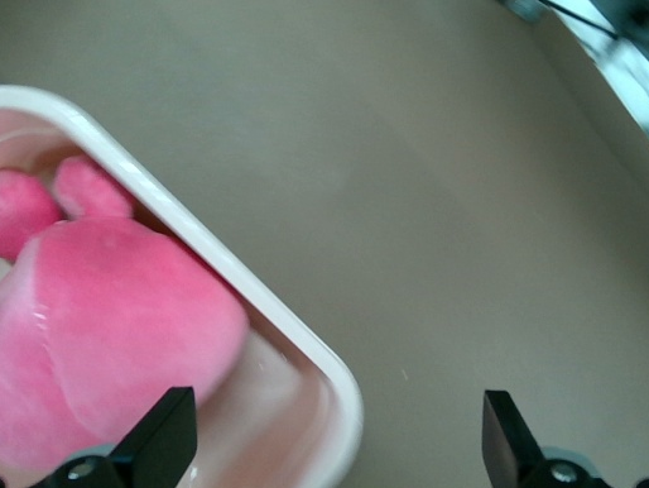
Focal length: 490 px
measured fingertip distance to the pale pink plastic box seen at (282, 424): 11.2 inches
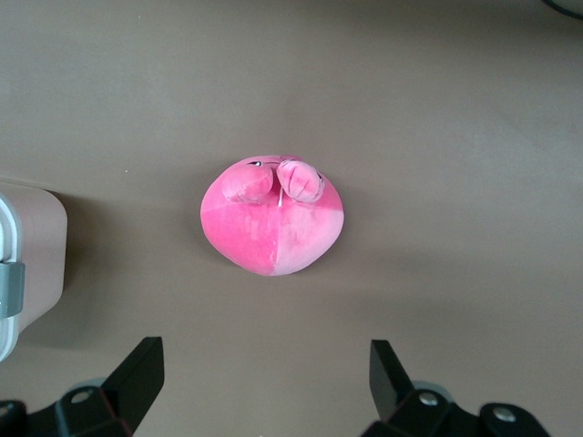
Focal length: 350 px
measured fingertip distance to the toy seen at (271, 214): 10.2 inches
